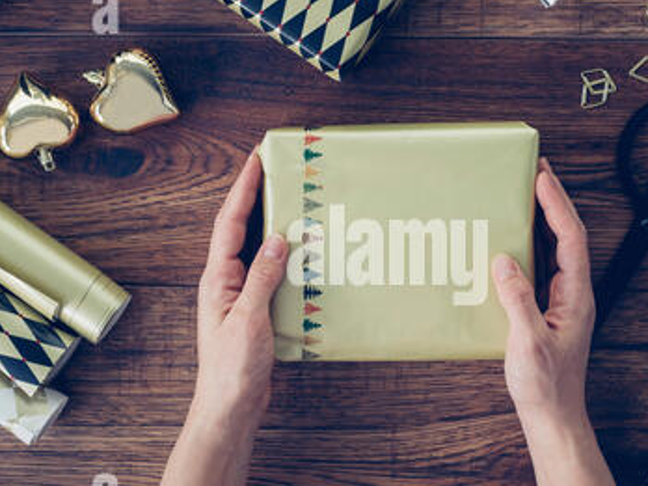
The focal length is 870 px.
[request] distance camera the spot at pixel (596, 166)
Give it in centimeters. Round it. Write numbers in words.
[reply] sixty-two centimetres
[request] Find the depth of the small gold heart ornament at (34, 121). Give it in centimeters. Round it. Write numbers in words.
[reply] sixty centimetres
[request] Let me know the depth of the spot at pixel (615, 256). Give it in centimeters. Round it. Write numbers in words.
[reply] sixty-two centimetres
